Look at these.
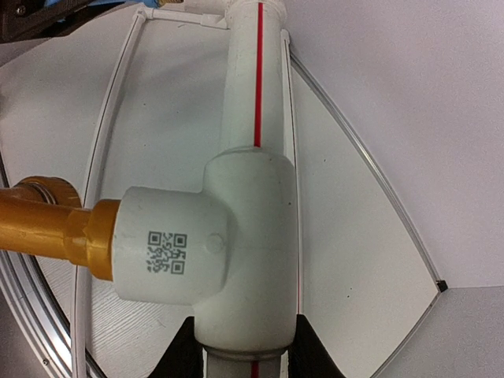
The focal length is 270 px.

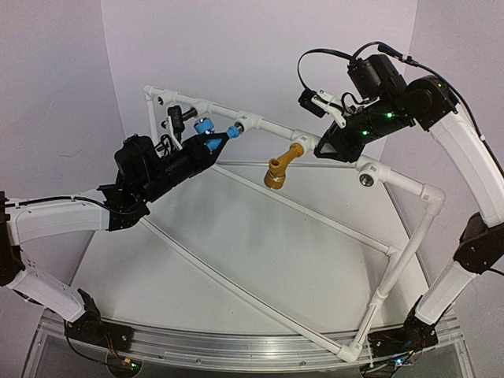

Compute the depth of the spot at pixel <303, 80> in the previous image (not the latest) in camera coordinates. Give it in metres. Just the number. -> 0.637
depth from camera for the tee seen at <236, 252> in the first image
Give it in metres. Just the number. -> 0.074
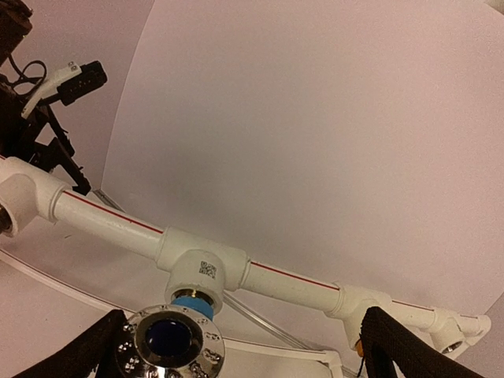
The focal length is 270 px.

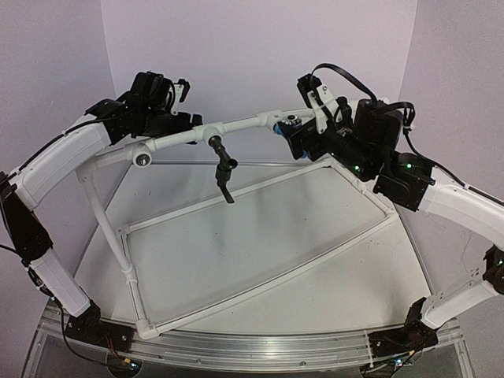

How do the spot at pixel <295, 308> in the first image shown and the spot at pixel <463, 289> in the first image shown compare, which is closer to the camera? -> spot at pixel <295, 308> in the first image shown
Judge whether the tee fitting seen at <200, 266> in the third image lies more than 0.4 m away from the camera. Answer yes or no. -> no
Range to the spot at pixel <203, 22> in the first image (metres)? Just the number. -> 0.607
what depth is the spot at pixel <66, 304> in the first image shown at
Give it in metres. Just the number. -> 0.377
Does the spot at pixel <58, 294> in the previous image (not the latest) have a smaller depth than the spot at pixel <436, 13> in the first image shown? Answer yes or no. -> no
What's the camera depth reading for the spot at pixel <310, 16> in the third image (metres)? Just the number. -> 0.486
